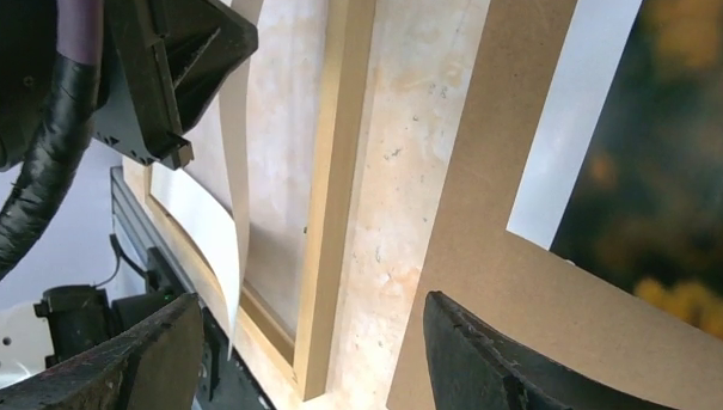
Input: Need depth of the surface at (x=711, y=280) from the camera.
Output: 13.8 centimetres
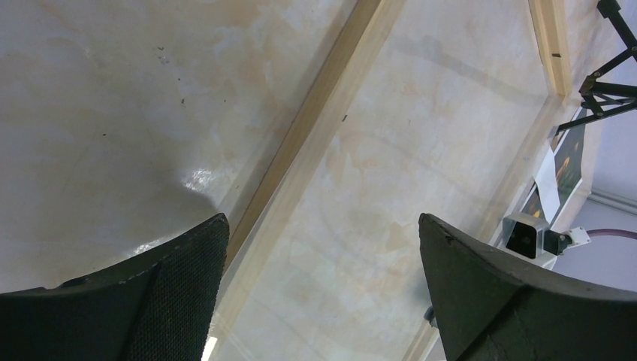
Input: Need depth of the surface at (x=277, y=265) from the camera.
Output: 19.4 centimetres
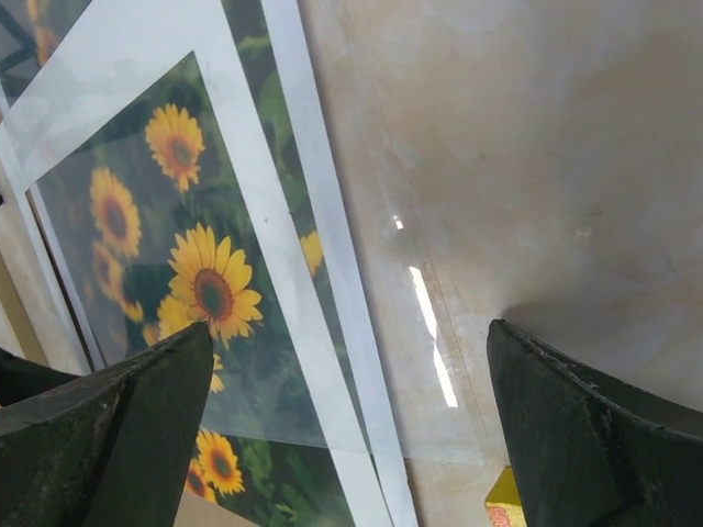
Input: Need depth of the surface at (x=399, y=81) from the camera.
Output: 14.4 centimetres
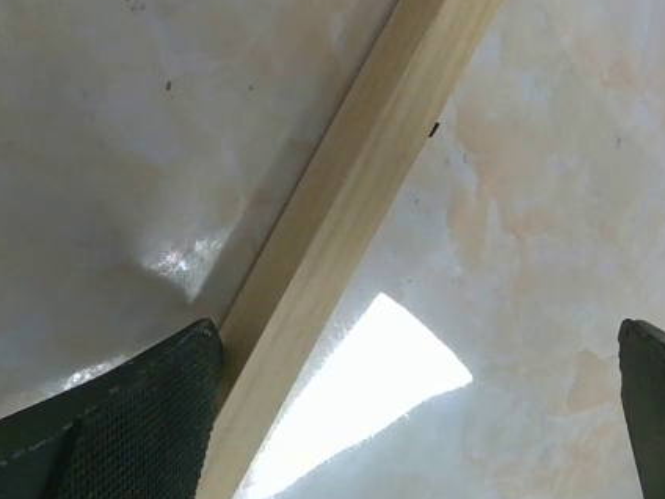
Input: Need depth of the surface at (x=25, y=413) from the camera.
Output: 10.0 centimetres
